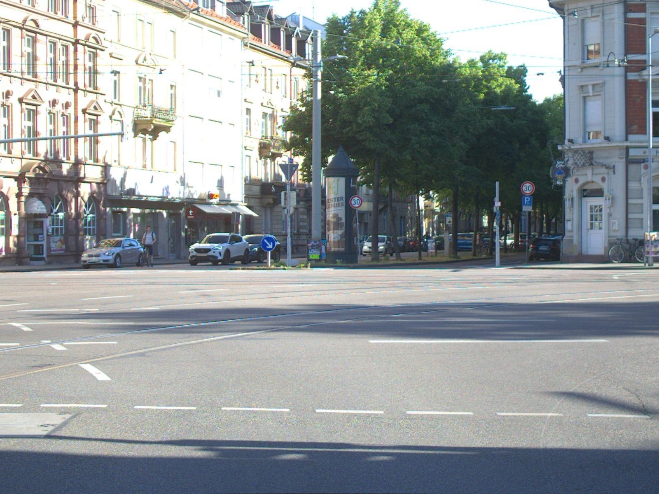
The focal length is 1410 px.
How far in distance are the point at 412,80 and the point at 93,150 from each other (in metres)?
17.2

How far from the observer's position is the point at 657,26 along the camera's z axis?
2265 inches

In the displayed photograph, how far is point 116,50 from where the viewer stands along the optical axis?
7641 cm

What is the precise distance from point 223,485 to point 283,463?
758 mm

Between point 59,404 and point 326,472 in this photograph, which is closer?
point 326,472

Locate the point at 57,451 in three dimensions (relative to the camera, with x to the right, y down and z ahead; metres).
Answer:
(-1.69, 1.27, 8.80)

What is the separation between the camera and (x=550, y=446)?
9.50m

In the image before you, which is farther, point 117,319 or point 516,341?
point 117,319

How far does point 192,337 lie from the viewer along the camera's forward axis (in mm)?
17368

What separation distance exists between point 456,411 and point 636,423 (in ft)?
4.54

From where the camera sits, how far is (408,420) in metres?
10.7

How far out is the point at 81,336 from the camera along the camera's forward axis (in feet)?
57.0

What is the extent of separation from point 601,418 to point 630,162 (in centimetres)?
4812

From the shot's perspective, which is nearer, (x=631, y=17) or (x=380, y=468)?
(x=380, y=468)

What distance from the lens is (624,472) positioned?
868 centimetres

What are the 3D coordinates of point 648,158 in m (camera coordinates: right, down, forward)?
(12.97, -3.59, 57.57)

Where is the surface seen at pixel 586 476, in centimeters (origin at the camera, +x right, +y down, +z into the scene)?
(155, 137, 850)

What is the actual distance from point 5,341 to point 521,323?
289 inches

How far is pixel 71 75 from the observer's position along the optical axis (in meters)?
71.7

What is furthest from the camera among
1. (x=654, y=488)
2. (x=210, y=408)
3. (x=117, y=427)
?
(x=210, y=408)

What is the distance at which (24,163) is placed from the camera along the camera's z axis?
2636 inches

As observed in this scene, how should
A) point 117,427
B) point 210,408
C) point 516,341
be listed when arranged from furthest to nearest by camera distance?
point 516,341 > point 210,408 > point 117,427

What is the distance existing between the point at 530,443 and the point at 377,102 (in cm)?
5738
